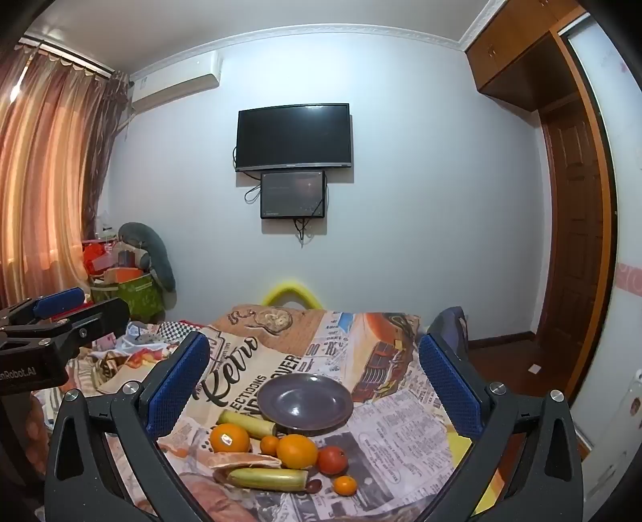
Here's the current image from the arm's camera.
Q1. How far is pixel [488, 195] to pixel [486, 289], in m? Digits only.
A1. 0.69

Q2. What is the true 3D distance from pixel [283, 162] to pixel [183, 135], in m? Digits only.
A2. 0.86

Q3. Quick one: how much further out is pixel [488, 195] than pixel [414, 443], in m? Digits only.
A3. 1.08

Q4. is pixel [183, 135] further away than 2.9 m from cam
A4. no

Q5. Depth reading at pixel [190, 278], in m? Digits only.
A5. 1.64

